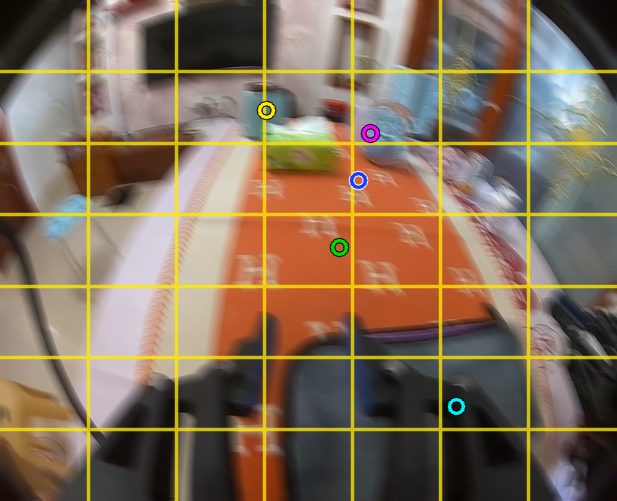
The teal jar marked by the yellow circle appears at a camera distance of 46 cm.
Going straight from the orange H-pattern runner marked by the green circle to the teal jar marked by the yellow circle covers 39 cm.
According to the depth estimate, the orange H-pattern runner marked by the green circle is 31 cm from the camera.
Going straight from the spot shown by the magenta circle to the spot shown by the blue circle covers 14 cm.
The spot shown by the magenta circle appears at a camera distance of 47 cm.
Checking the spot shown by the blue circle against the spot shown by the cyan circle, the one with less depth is the spot shown by the cyan circle.
